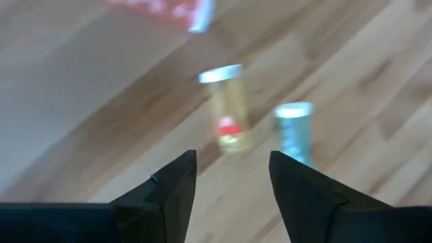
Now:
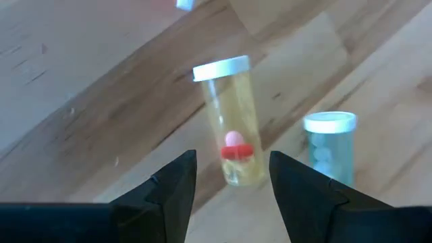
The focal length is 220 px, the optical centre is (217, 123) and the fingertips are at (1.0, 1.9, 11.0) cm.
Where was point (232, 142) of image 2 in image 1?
[228, 124]
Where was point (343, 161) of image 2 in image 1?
[304, 137]
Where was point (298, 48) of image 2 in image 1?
[274, 58]
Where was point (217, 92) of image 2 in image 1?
[216, 90]
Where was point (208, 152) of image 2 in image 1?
[210, 131]
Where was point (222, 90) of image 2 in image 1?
[220, 88]
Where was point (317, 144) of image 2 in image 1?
[286, 126]
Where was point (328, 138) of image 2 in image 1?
[293, 121]
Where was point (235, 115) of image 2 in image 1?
[230, 105]
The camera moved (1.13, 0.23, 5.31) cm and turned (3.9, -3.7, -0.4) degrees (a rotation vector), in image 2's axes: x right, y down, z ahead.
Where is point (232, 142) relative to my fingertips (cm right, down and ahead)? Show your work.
Same point in image 1: (228, 124)
Lens distortion: small
With the camera's turn undone = (228, 124) rotated by (-3.9, 3.7, 0.4) degrees = (242, 139)
Shift in x = 242 − 232 = 10 px
Pixels from centre = 242 − 217 = 25 px
Depth = (focal length × move right − pixels from centre × move ahead) / shift = (220 × 1.13 − 25 × 5.31) / 10 = (248.6 − 132.75) / 10 = 115.85 / 10 = 11.6 cm
Right of the camera = (x − centre x) × depth / focal length = (232 − 217) × 11.6 / 220 = 0.8 cm
Down from the camera = (y − centre y) × depth / focal length = (142 − 123) × 11.6 / 220 = 1.0 cm
Offset = (right, down, depth) − fingertips = (0.8, 1.0, 11.6) − (1.0, 1.9, 11.0) = (-0.2, -0.9, 0.6) cm
Would the fingertips close on that exact spot? maybe
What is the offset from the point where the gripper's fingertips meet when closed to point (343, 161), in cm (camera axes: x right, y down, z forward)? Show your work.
Same point in image 1: (304, 137)
Lens distortion: small
With the camera's turn undone = (304, 137) rotated by (-3.9, 3.7, 0.4) degrees = (321, 153)
Shift in x = 321 − 343 = -22 px
Pixels from centre = 321 − 217 = 104 px
Depth = (focal length × move right − pixels from centre × move ahead) / shift = (220 × 1.13 − 104 × 5.31) / (-22) = (248.6 − 552.24) / (-22) = -303.64 / (-22) = 13.8 cm
Right of the camera = (x − centre x) × depth / focal length = (343 − 217) × 13.8 / 220 = 7.9 cm
Down from the camera = (y − centre y) × depth / focal length = (161 − 123) × 13.8 / 220 = 2.4 cm
Offset = (right, down, depth) − fingertips = (7.9, 2.4, 13.8) − (1.0, 1.9, 11.0) = (6.9, 0.5, 2.8) cm
Would the fingertips close on that exact spot? no
